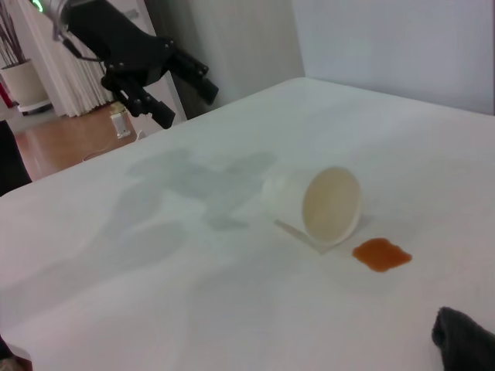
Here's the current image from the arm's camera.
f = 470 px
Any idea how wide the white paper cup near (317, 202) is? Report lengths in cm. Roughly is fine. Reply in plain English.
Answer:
The white paper cup near (317, 202) is roughly 9cm across.
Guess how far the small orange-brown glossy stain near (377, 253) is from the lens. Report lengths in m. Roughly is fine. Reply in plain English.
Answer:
The range from the camera to the small orange-brown glossy stain near (377, 253) is 0.42m.
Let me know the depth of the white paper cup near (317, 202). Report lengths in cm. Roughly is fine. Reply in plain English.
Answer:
The distance between the lens and the white paper cup near (317, 202) is 45cm.
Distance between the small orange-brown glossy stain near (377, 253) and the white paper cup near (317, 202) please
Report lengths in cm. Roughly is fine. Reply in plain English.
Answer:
The segment joining the small orange-brown glossy stain near (377, 253) and the white paper cup near (317, 202) has a length of 7cm.
